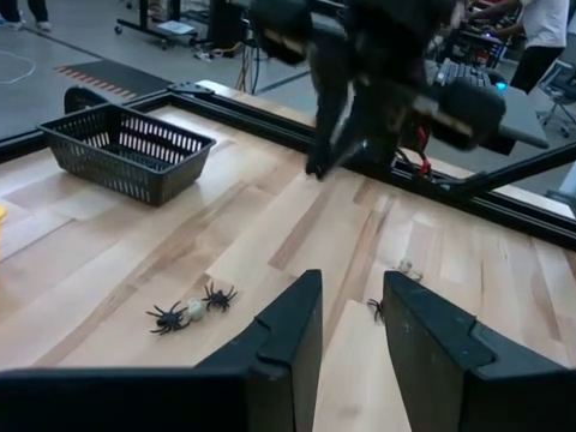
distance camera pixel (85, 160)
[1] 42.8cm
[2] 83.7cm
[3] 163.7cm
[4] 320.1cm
[1]

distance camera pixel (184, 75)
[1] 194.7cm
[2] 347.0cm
[2]

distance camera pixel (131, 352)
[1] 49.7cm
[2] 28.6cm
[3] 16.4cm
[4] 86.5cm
[2]

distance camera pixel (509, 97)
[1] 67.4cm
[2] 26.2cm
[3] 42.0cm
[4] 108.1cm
[4]

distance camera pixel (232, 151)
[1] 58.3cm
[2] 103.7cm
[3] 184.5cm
[1]

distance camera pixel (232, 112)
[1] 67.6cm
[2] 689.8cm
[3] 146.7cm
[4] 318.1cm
[1]

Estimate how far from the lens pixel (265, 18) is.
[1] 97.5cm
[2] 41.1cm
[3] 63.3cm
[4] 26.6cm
[4]

